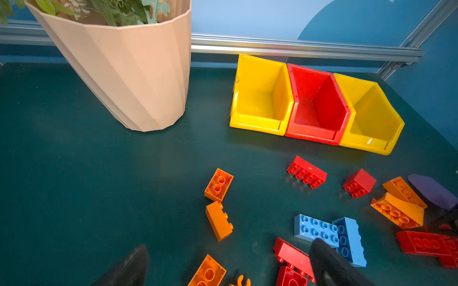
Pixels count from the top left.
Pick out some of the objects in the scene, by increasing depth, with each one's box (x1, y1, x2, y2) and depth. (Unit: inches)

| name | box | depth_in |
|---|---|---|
| orange toy brick | [188, 255, 226, 286] | 8.4 |
| pink plant pot | [26, 0, 191, 132] | 8.5 |
| red toy brick | [273, 237, 315, 283] | 8.8 |
| green plant | [0, 0, 170, 26] | 8.8 |
| orange toy brick | [206, 201, 233, 241] | 9.0 |
| blue toy brick | [333, 217, 367, 267] | 9.5 |
| blue toy brick | [294, 214, 339, 248] | 10.0 |
| orange toy brick | [204, 168, 233, 203] | 10.9 |
| orange toy brick | [371, 193, 424, 229] | 11.1 |
| red toy brick | [287, 156, 327, 189] | 11.8 |
| red toy brick | [343, 169, 376, 198] | 11.9 |
| orange toy brick | [382, 177, 427, 209] | 12.7 |
| yellow plastic bin | [334, 74, 405, 155] | 15.1 |
| red plastic bin | [285, 64, 351, 145] | 15.9 |
| yellow plastic bin | [229, 54, 294, 136] | 16.6 |

